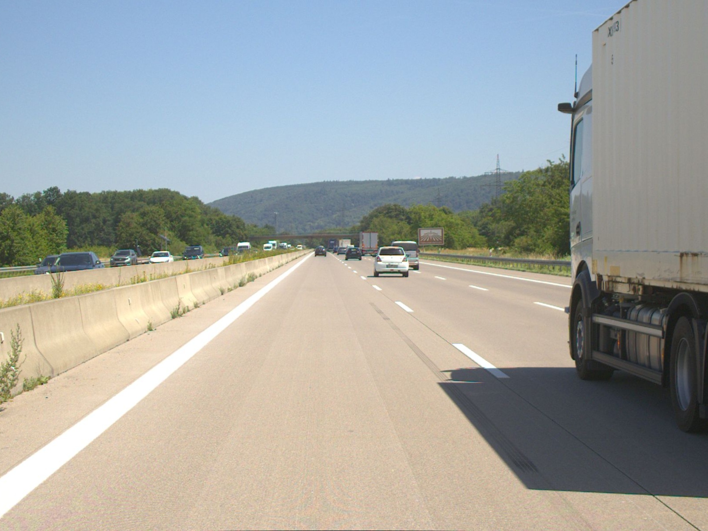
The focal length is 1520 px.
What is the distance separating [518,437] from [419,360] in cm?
766

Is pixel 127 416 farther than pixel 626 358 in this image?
No

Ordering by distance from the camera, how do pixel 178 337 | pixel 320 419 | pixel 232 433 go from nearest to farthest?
pixel 232 433
pixel 320 419
pixel 178 337

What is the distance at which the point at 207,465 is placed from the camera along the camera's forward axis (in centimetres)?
1041

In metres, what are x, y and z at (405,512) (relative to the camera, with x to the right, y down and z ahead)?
(0.29, 1.41, 8.71)

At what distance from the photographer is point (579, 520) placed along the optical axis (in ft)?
27.9

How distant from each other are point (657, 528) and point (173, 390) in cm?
820

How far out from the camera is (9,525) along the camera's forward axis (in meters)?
8.24

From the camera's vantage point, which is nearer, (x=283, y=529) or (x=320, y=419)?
(x=283, y=529)

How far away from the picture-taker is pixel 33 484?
9636 millimetres

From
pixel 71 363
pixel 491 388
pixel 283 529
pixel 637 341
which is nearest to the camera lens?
pixel 283 529

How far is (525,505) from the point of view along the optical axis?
895 cm

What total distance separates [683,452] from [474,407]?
332 cm

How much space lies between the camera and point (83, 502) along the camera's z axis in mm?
8907

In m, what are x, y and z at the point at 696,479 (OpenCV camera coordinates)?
(2.25, 1.40, 10.01)

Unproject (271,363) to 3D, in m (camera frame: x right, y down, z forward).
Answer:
(-1.06, 1.25, 19.36)

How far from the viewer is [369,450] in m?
11.3

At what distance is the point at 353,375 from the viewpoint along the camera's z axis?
1767 cm

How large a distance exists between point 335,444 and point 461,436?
1.11 m

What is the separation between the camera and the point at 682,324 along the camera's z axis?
1319cm

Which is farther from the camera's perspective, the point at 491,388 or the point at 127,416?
the point at 491,388

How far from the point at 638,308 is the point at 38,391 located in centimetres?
613

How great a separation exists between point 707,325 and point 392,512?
13.9 ft
